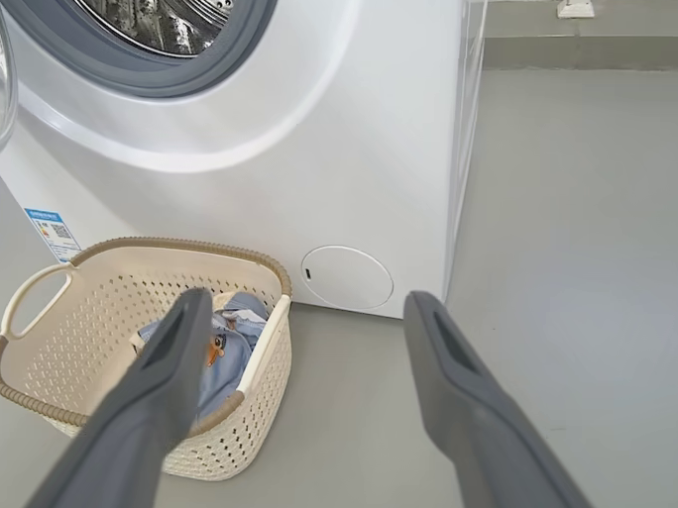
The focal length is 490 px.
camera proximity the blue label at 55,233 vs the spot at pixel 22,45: spot at pixel 22,45
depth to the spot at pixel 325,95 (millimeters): 394
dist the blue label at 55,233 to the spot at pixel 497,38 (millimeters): 866
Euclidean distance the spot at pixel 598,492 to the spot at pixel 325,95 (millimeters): 402
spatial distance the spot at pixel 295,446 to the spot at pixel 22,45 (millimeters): 488
